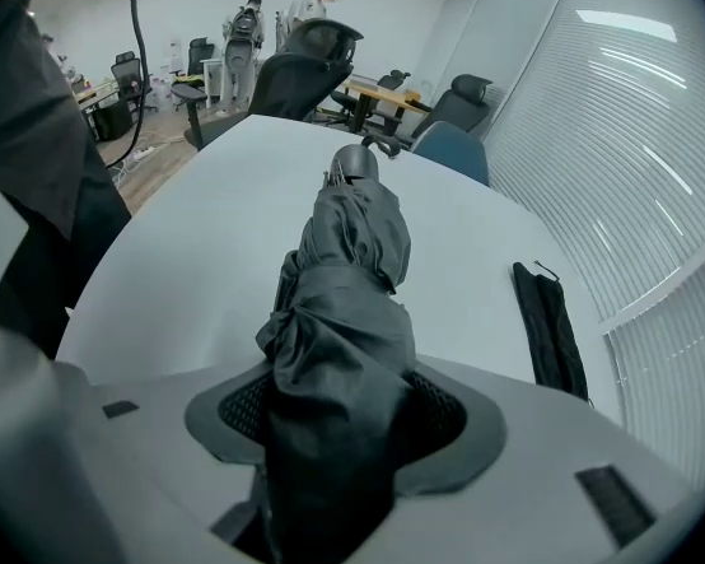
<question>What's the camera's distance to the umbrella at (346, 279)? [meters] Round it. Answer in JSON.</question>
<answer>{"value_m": 0.08}</answer>
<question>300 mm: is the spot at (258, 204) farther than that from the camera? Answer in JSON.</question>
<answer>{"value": false}</answer>
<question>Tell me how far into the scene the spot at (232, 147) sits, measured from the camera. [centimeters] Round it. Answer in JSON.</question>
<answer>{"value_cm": 24}</answer>
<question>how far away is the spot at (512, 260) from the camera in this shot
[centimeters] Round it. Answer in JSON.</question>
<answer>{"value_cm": 28}</answer>
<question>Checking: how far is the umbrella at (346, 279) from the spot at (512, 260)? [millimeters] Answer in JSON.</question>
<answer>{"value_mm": 347}</answer>
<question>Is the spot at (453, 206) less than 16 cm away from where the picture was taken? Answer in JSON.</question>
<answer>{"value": false}</answer>
